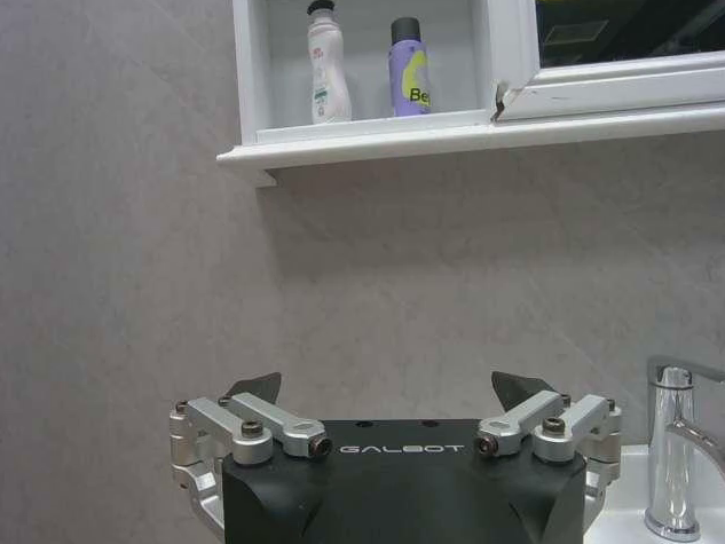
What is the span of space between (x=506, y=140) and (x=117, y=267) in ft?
1.694

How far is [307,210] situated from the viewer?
583 mm

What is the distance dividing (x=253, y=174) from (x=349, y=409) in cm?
31.7

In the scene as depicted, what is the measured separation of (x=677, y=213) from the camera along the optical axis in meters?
0.546

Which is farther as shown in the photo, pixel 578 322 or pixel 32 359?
pixel 32 359

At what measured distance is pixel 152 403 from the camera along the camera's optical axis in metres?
0.604

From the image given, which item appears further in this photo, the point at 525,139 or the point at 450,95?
the point at 450,95

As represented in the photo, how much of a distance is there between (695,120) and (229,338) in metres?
0.578

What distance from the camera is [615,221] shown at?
0.551 meters

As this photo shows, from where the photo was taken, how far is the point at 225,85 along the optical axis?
590mm

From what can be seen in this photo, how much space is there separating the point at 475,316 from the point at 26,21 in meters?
0.716

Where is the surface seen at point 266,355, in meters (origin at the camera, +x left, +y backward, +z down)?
(0.126, -0.590, 0.110)

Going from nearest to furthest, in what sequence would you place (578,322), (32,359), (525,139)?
(525,139) < (578,322) < (32,359)

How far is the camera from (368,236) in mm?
576

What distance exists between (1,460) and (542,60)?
2.846 ft

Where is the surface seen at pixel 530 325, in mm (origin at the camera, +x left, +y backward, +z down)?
(-211, -560, 68)

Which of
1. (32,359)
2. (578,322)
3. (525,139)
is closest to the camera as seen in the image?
(525,139)

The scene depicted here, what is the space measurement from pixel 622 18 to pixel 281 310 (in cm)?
52.2

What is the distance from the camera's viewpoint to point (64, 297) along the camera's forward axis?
0.610m

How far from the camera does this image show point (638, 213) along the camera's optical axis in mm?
549

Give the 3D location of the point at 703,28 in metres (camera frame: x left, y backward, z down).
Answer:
(-0.370, -0.486, -0.265)

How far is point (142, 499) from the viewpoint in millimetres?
607

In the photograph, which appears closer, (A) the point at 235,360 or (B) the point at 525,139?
(B) the point at 525,139
